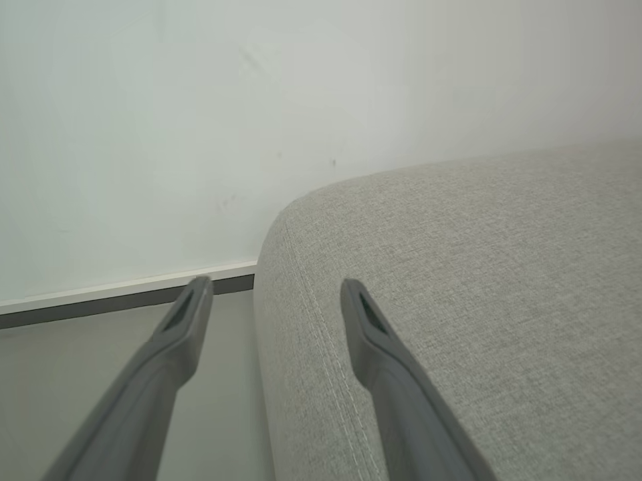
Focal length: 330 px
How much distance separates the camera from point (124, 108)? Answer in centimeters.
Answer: 44.0 cm.
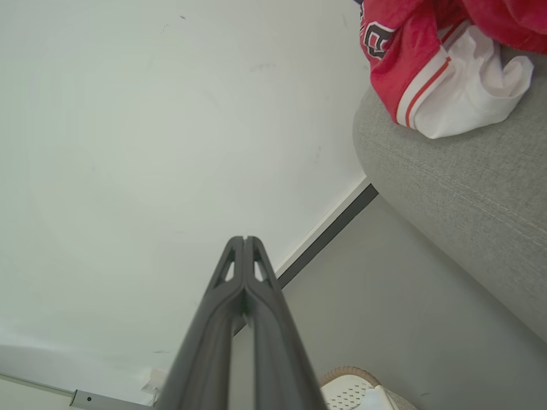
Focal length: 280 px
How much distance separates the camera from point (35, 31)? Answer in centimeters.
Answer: 45.0 cm.
